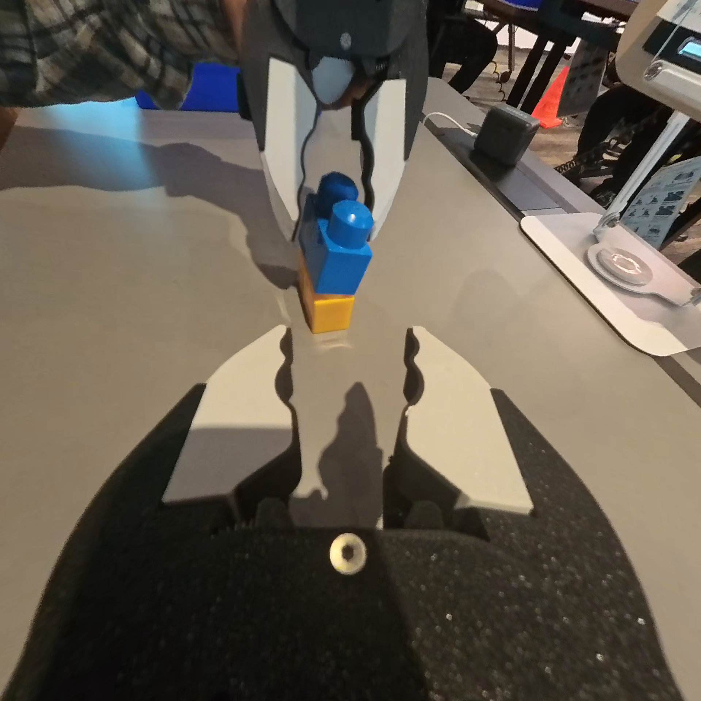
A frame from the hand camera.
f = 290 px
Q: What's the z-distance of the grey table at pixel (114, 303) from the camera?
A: 23.6 cm
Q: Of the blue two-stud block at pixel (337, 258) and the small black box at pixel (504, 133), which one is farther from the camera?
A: The small black box
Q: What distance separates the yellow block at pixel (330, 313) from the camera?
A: 23.0 cm
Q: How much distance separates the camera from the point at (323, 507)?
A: 17.8 cm
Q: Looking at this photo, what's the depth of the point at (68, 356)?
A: 20.6 cm
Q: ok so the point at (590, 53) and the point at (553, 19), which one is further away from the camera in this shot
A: The point at (590, 53)
